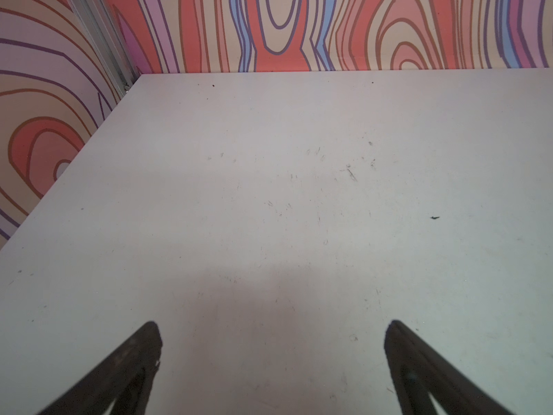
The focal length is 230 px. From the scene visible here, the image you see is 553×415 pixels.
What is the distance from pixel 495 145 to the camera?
0.249 m

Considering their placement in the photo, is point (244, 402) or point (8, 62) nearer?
point (244, 402)

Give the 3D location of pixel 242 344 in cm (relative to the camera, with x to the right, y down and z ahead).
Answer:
(-2.2, 8.2, 15.0)

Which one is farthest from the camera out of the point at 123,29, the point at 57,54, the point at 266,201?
the point at 123,29

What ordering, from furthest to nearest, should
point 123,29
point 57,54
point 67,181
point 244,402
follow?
point 123,29 → point 57,54 → point 67,181 → point 244,402

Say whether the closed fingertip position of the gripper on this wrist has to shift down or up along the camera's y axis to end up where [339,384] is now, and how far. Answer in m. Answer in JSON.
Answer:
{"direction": "down", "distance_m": 0.047}

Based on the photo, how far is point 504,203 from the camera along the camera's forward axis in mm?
206

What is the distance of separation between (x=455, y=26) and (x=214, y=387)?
1.656 feet

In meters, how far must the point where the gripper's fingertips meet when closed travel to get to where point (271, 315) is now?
0.068

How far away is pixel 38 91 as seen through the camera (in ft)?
0.906

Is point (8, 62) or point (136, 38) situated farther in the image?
point (136, 38)

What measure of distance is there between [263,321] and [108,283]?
0.123 metres

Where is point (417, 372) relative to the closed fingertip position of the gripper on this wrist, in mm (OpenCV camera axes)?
(48, 0, -18)

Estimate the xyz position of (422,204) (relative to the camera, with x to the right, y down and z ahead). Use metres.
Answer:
(0.129, -0.003, 0.208)

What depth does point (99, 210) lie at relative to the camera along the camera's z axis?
0.715 feet

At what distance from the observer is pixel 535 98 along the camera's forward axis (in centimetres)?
29.7

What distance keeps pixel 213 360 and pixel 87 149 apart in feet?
0.891

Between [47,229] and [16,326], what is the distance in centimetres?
8.0

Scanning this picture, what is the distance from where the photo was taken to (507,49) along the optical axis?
36.1 centimetres

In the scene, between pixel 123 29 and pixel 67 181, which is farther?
pixel 123 29

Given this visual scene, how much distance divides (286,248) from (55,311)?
0.174 meters

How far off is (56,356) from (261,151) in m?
0.223

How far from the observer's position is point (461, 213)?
0.201m

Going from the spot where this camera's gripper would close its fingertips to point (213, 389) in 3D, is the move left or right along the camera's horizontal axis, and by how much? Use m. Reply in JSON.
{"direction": "left", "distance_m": 0.035}

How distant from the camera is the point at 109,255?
0.190m

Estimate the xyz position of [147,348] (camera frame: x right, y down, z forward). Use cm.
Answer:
(-4.7, 4.8, 8.5)

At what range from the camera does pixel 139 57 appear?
15.34 inches
